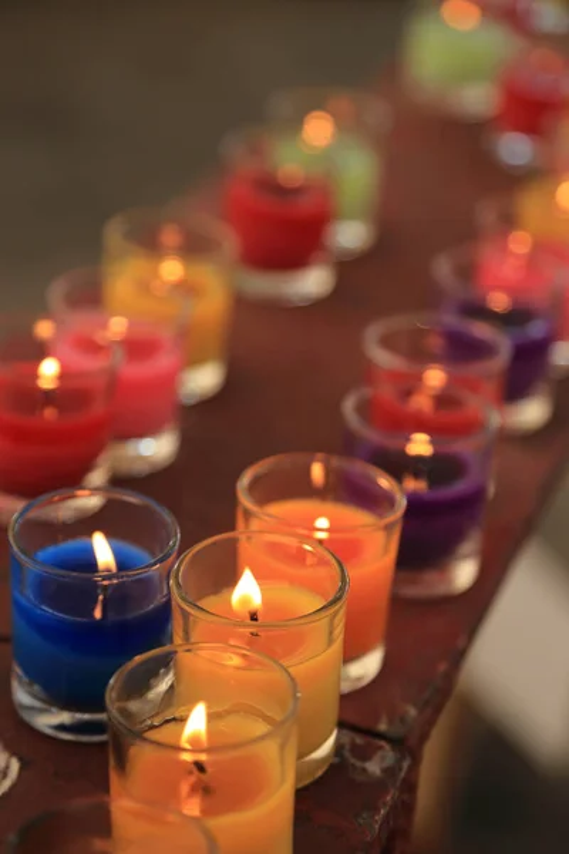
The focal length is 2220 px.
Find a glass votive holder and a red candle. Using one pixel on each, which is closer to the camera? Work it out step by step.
Glass votive holder: at (86, 601), depth ~ 64.4 cm
Red candle: at (278, 215), depth ~ 97.9 cm
Comparison: 64.4 < 97.9
Closer to the camera: glass votive holder
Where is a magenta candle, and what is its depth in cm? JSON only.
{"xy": [134, 369], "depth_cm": 81.5}
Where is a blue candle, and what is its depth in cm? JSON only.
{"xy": [84, 619], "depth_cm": 64.3}
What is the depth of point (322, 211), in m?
0.987
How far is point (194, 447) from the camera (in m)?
0.830
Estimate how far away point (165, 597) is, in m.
0.654
